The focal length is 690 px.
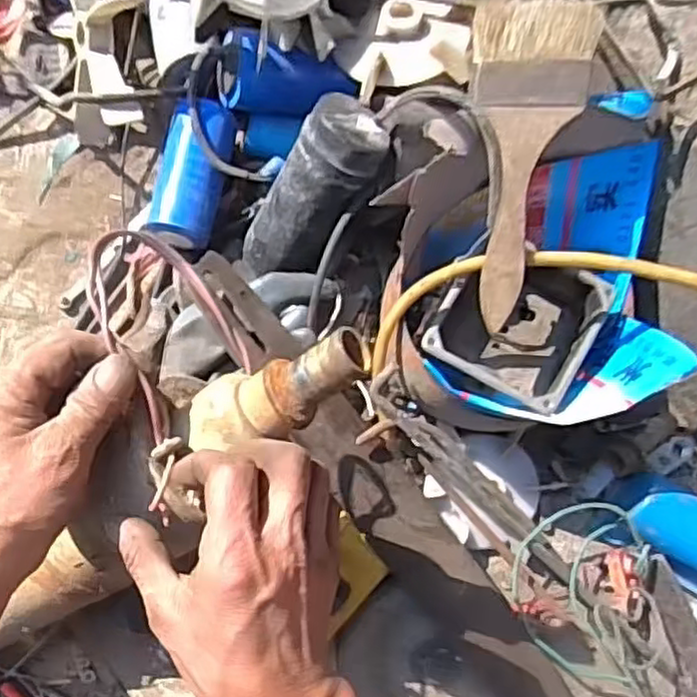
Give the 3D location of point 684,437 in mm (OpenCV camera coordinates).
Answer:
(272, 88, 644)

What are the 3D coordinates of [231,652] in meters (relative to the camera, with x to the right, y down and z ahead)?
(-0.052, 0.137, 0.285)

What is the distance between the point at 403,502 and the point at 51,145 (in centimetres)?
41.1

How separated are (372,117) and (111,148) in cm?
21.8

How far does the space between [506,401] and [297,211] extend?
20.7 centimetres

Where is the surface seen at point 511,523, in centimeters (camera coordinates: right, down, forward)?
(12.5, 14.5, 56.6)

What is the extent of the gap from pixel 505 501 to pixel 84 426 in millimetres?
364

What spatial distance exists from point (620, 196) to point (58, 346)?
424 millimetres

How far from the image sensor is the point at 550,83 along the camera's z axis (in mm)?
515

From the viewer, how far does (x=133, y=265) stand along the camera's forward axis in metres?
0.57

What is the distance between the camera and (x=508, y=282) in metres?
0.51

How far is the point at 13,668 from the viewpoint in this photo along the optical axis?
61.3cm

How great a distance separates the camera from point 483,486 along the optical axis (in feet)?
1.88

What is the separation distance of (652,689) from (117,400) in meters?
0.51

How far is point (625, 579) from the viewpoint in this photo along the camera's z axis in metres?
0.59

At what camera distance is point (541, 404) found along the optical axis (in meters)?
0.54

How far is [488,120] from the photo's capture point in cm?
51.1

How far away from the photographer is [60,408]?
13.19 inches
